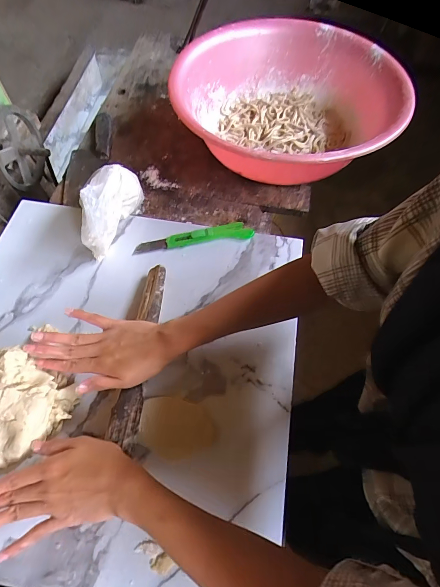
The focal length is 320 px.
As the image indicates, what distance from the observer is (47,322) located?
1.546ft

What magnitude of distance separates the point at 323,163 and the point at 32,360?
47.4 centimetres

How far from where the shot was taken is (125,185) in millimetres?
515

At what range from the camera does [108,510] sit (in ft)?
1.041

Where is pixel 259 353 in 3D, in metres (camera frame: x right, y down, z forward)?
(0.054, 0.084, 0.449)

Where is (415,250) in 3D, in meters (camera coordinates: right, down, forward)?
(0.166, -0.037, 0.276)

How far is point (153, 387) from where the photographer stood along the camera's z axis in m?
0.427

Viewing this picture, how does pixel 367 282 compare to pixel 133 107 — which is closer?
pixel 367 282

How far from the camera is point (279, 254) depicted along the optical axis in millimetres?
526

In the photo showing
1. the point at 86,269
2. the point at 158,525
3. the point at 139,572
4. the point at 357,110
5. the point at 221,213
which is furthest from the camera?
the point at 357,110

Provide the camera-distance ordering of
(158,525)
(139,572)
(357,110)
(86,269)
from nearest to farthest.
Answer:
(158,525) < (139,572) < (86,269) < (357,110)

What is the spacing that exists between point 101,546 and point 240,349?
271 millimetres

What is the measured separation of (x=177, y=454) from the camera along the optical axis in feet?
1.292

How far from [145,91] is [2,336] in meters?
0.627

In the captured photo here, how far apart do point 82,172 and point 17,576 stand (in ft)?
1.950

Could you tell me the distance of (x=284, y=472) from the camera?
0.385 metres

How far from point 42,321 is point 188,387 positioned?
237 mm

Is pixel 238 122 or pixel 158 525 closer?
pixel 158 525

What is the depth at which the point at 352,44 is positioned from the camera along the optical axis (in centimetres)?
64.3

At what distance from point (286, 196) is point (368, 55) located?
34.1 cm

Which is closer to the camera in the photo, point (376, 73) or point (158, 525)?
point (158, 525)

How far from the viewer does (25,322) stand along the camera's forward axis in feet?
1.540

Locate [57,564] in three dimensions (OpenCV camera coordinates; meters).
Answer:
(-0.173, 0.288, 0.344)
